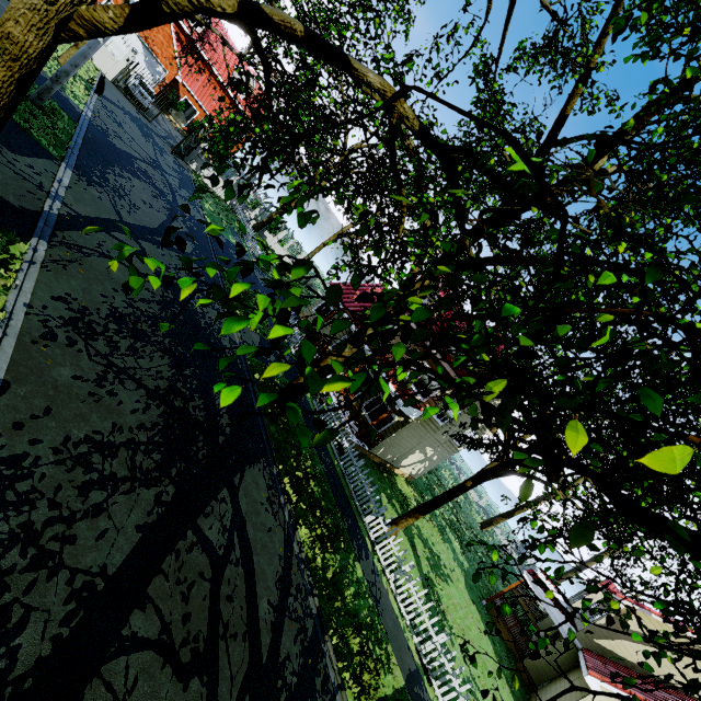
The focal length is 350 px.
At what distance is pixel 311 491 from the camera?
11297mm

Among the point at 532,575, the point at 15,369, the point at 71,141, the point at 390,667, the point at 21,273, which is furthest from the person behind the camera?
the point at 532,575

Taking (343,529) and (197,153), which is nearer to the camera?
(343,529)

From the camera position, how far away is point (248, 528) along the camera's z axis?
25.7 feet

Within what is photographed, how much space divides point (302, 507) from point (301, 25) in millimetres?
10738

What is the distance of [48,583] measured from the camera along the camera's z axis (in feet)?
14.0

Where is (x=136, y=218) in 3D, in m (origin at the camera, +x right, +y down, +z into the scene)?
(-7.96, -4.91, 13.03)

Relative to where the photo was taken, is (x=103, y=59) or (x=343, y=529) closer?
(x=343, y=529)

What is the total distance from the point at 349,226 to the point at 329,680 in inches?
1308

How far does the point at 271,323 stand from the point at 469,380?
59.0 feet

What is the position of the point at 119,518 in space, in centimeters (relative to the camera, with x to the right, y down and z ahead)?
(-362, 264, 551)

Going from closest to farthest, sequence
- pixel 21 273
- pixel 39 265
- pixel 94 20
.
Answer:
pixel 94 20
pixel 21 273
pixel 39 265

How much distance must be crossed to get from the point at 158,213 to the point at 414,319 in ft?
55.4

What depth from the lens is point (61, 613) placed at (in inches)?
165

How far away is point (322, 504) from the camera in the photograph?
448 inches

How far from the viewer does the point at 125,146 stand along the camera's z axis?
17219 millimetres

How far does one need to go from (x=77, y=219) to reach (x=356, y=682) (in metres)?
13.4

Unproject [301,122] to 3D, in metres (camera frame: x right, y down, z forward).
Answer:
(-1.20, -5.60, 8.59)

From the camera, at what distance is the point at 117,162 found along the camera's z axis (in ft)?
49.1

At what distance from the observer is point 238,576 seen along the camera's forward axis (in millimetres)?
6773

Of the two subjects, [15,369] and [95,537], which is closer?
[95,537]

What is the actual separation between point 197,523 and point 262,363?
8417mm

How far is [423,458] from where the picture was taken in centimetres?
2219
